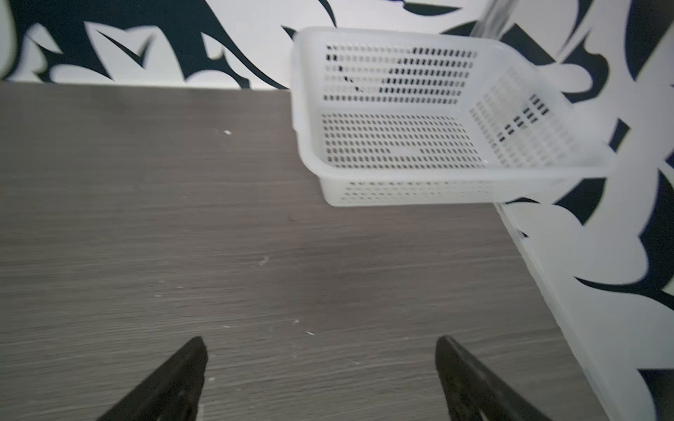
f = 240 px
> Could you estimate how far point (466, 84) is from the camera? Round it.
Approximately 41 centimetres.
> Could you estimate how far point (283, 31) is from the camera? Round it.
Approximately 39 centimetres.
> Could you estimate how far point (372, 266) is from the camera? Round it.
Approximately 28 centimetres.
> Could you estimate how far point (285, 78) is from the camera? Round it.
Approximately 45 centimetres.
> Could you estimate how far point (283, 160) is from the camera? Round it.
Approximately 35 centimetres.
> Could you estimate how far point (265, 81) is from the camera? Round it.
Approximately 45 centimetres.
